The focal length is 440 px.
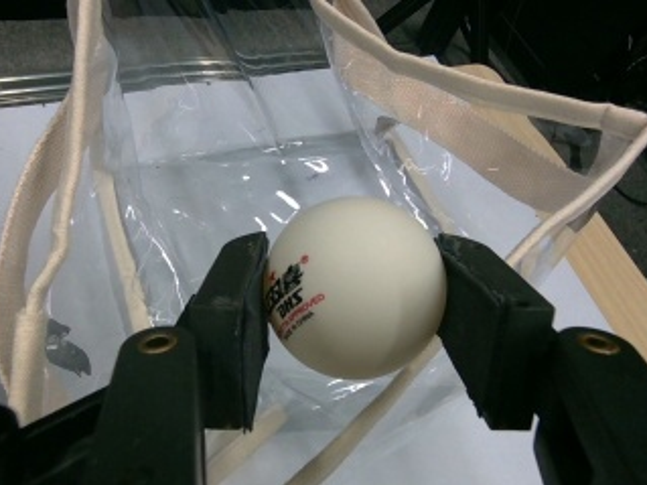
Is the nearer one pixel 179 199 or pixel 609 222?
pixel 179 199

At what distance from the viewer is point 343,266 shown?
0.275ft

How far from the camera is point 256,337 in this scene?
0.082 meters

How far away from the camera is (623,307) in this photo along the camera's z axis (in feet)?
1.313

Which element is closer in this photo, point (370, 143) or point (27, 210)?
point (27, 210)

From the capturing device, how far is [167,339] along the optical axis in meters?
0.070

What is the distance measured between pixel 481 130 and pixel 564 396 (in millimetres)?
192

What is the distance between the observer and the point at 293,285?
87 millimetres

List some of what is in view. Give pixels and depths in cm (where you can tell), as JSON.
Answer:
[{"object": "white ping-pong ball", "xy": [355, 287], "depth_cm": 8.3}, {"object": "clear plastic bag", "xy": [222, 173]}]

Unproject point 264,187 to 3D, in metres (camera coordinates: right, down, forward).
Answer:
(-0.046, -0.043, 0.344)

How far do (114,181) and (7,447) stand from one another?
0.940ft

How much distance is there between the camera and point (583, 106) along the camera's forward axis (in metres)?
0.166

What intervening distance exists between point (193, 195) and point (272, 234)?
0.213 feet

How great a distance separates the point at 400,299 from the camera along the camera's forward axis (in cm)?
8.4

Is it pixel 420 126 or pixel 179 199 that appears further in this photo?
pixel 179 199

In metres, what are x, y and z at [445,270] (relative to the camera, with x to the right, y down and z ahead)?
(0.025, 0.006, 0.092)

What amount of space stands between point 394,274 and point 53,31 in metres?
1.417

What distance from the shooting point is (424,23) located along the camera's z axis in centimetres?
142.5
